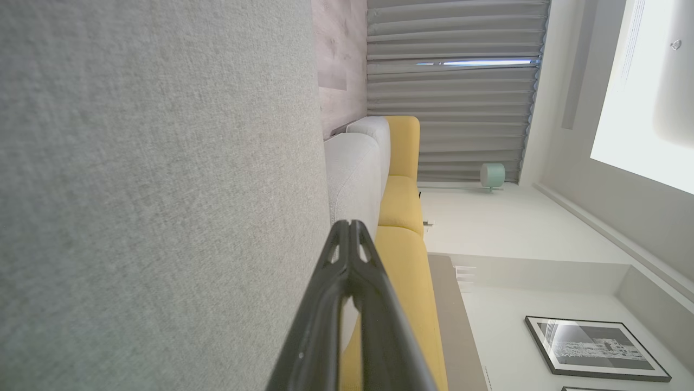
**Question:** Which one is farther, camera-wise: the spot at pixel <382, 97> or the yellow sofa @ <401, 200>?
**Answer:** the spot at pixel <382, 97>

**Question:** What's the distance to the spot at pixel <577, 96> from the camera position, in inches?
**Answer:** 108.1 in

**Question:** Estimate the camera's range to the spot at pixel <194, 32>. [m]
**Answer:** 0.128 m

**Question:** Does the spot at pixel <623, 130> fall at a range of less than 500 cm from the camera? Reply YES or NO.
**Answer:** YES

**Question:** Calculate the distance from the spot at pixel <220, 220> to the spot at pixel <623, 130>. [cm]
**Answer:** 331.7 cm

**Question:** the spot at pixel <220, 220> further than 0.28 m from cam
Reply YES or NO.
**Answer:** NO

